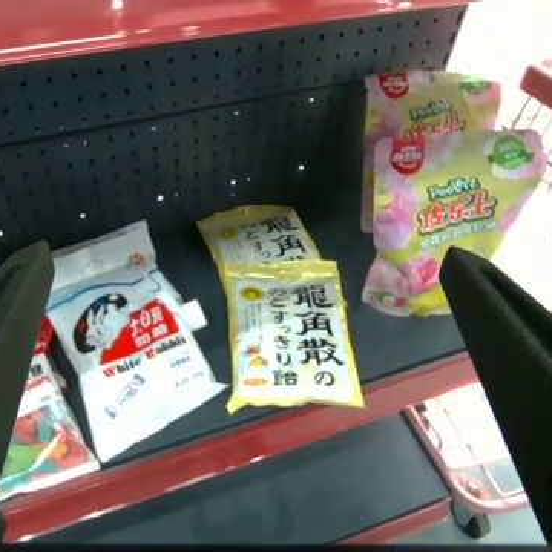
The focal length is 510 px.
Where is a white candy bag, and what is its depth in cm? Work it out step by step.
Location: (118, 316)
Opposite edges: (72, 361), (183, 306)
Span in pixels = sqrt((183 - 72)^2 + (361 - 306)^2) = 124 px
Physical span: about 12.4 cm
Distance = focal length * physical span / span in pixels = 510 * 12.4 / 124 = 51.0 cm
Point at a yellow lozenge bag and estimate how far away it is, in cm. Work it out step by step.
Location: (290, 328)
Opposite edges: (230, 338), (348, 333)
Span in pixels = sqrt((348 - 230)^2 + (338 - 333)^2) = 118 px
Physical span: about 12.3 cm
Distance = focal length * physical span / span in pixels = 510 * 12.3 / 118 = 53.2 cm
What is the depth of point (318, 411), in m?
0.495
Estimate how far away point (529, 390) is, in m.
0.096
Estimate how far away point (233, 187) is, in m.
0.649
